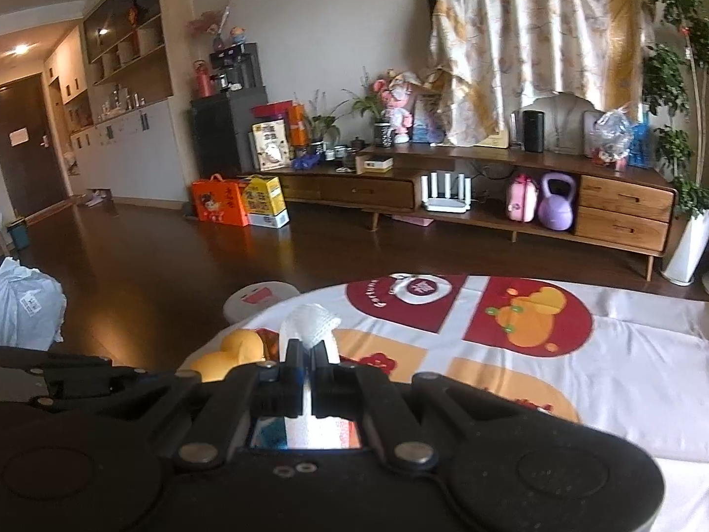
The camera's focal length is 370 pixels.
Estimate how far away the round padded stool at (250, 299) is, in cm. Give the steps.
Actual span ≈ 26.1 cm
Edges: (223, 312), (288, 283)
Span in pixels = √((288 - 223)² + (312 - 283)²) = 71 px
Depth = focal length · actual span / span in pixels = 370 · 26.1 / 71 = 136.0 cm
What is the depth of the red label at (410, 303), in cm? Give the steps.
Actual span ≈ 18.3 cm
Edges: (349, 302), (453, 304)
Span in pixels = √((453 - 349)² + (304 - 302)²) = 104 px
Depth = focal length · actual span / span in pixels = 370 · 18.3 / 104 = 65.1 cm
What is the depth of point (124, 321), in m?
1.66
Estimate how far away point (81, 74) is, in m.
3.31
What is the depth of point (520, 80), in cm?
137.9
